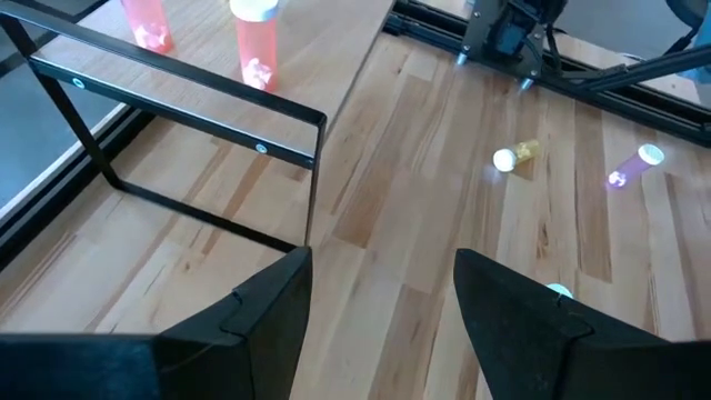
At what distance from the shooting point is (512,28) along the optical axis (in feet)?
1.68

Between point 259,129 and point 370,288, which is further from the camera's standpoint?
point 370,288

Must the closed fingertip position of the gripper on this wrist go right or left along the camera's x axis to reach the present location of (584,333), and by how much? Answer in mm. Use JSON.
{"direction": "right", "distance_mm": 28}

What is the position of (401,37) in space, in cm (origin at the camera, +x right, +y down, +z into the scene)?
(6.9, -26.0, 56.3)

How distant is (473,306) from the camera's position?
93 millimetres

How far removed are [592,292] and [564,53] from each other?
430 mm

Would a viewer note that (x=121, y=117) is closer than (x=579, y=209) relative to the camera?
Yes

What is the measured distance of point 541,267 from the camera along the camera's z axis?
384 millimetres

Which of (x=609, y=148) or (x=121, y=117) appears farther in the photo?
(x=609, y=148)

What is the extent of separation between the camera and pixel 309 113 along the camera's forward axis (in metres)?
0.20

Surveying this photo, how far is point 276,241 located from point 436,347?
17.7cm

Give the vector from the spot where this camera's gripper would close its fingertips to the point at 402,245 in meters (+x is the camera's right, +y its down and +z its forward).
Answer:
(0.036, 0.024, 0.261)

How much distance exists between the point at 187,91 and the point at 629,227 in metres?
0.50

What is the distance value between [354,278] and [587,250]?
0.890 feet

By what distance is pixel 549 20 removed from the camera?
491 millimetres

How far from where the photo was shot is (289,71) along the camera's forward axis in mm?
262

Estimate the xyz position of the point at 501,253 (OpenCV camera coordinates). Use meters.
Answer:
(0.154, 0.055, 0.385)

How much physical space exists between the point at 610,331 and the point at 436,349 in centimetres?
28.5

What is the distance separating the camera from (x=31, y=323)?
0.28 metres

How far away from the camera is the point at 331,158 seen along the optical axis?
41.4cm

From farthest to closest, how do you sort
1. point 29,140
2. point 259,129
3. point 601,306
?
point 29,140 → point 601,306 → point 259,129

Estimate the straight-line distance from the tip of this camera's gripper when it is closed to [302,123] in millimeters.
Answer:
152

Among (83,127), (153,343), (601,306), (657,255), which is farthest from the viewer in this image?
(657,255)

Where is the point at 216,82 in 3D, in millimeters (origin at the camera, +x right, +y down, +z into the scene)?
(-79, -67, 200)

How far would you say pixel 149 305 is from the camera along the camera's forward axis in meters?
0.30

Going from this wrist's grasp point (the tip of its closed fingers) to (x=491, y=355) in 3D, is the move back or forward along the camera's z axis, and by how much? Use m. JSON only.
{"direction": "back", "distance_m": 0.025}

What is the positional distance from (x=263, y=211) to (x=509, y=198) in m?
0.28
